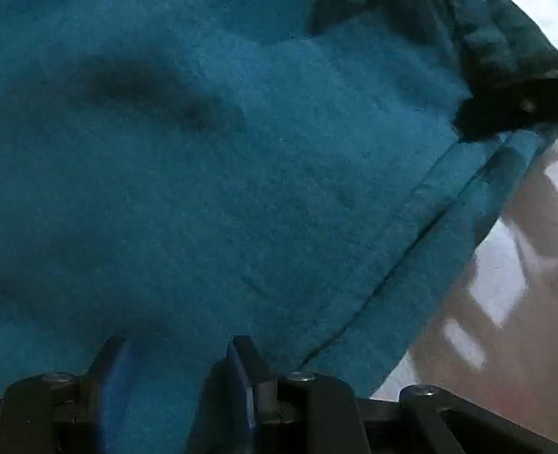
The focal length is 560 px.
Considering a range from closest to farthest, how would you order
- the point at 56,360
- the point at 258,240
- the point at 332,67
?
the point at 56,360 → the point at 258,240 → the point at 332,67

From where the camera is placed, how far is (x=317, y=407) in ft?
0.295

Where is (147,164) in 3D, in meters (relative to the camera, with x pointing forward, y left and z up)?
(0.156, 0.037, 0.018)

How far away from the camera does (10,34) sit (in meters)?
0.146

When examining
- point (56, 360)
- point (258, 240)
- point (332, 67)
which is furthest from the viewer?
point (332, 67)

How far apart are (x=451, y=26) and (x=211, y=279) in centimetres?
15.7

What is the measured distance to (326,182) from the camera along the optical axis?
0.175 m

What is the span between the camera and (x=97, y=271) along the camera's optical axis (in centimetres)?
14.1

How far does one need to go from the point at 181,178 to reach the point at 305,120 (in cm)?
4.7

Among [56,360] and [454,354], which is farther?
[454,354]

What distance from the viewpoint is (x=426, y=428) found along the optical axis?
0.082 metres

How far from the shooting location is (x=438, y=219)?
18.8 cm

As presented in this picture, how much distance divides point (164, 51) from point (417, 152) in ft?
0.303

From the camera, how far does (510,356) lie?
21.4 cm

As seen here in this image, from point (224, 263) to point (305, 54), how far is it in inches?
3.33

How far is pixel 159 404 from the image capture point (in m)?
0.141

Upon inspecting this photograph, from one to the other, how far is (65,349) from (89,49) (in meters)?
0.087

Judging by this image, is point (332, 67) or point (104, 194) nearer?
point (104, 194)

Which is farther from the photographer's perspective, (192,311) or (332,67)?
(332,67)

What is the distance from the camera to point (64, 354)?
0.135 meters

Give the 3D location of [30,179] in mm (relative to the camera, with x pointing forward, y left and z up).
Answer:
(140, 66, 13)

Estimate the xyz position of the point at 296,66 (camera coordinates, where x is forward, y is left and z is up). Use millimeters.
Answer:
(187, -7, 54)
